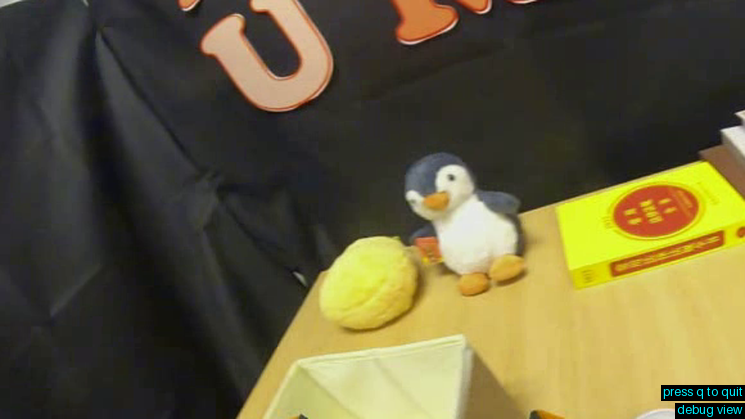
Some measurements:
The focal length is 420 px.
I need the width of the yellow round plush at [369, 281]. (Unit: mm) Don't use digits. one hundred fifty-seven millimetres
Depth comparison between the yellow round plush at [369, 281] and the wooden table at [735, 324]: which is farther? the yellow round plush
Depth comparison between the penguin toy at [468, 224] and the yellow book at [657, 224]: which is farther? the penguin toy
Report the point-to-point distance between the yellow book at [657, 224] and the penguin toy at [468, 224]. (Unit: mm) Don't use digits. two hundred sixty-five millimetres
